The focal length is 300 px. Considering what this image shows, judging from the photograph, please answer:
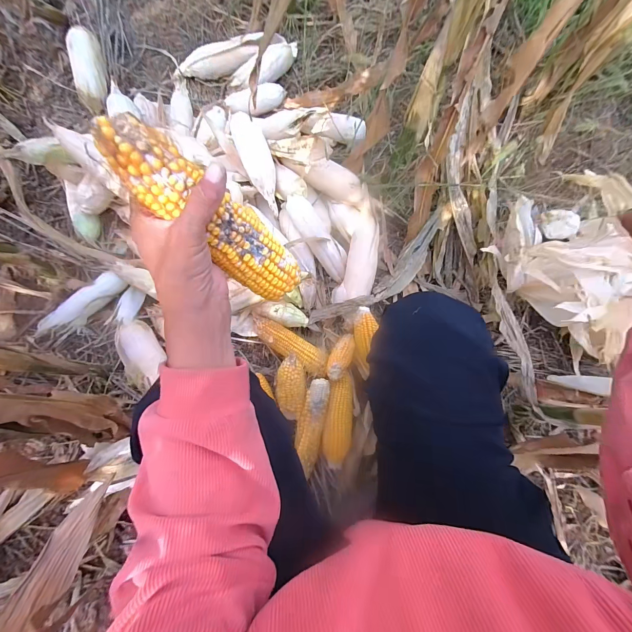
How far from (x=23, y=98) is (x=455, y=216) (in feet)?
3.714

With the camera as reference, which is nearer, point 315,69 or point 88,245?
point 88,245

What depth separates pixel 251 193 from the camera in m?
0.677

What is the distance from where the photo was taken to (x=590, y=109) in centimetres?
76.7

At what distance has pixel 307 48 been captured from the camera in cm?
78.0

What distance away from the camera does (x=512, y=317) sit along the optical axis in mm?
567

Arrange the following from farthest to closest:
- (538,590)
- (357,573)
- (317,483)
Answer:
(317,483) → (357,573) → (538,590)

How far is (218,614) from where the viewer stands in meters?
0.188

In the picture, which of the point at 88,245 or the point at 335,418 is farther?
the point at 88,245

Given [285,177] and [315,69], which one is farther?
[315,69]

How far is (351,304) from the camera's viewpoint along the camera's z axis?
66.3 cm

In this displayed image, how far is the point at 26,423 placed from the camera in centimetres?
38.3

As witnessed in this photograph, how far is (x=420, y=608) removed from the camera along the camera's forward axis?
174 millimetres

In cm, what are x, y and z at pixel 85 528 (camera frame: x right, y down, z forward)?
(-24.0, 22.1, 30.9)

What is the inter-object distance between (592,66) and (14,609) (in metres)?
0.996

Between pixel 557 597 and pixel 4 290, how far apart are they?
969 millimetres

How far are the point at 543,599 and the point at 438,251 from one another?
25.38 inches

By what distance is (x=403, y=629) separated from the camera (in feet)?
0.549

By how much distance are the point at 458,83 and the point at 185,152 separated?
0.538 metres

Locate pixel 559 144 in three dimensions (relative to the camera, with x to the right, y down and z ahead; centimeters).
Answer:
(64.9, -45.5, 79.0)

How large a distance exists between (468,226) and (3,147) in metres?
1.084

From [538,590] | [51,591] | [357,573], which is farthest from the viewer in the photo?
[51,591]

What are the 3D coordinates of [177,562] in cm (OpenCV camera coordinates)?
(-9.4, 16.8, 20.2)
